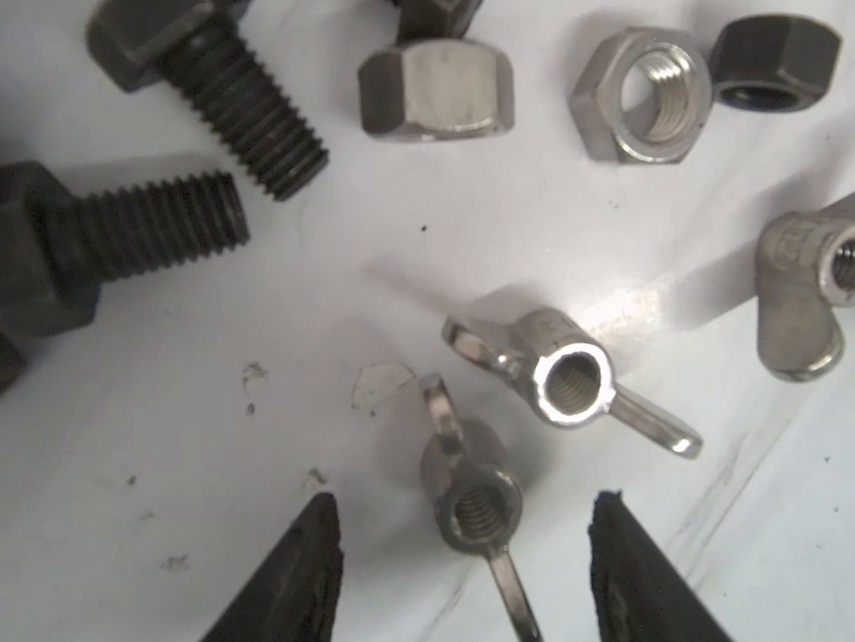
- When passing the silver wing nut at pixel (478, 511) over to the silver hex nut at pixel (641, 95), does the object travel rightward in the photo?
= yes
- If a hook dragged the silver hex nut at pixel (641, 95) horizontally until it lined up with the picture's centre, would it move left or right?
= left
